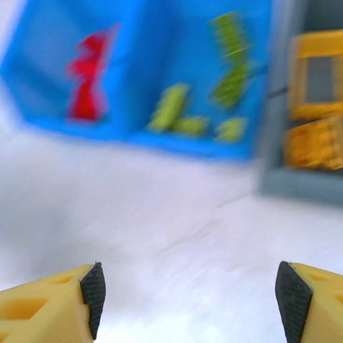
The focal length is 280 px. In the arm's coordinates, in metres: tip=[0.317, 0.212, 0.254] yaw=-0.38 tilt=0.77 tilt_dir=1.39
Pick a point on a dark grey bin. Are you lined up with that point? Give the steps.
Dark grey bin: at (303, 187)
Where the gripper would land if lowered straight down: (228, 263)
Offset right in the picture ≈ 0.079 m
Offset up in the picture ≈ 0.070 m
Picture right, in the arm's axes = (cos(yaw), sin(yaw)) = (cos(-0.38), sin(-0.38)) = (0.929, -0.371)
Picture up, in the arm's axes = (-sin(yaw), cos(yaw)) = (0.371, 0.929)
Move = offset right * picture right + offset up * picture up = 0.079 * (0.929, -0.371) + 0.070 * (0.371, 0.929) = (0.099, 0.036) m
New position = tip + move = (0.317, 0.212) + (0.099, 0.036) = (0.416, 0.248) m
Length of the move = sqrt(0.099^2 + 0.036^2) = 0.105 m
Lined up (within 0.02 m)? 0.105 >= 0.02, so no
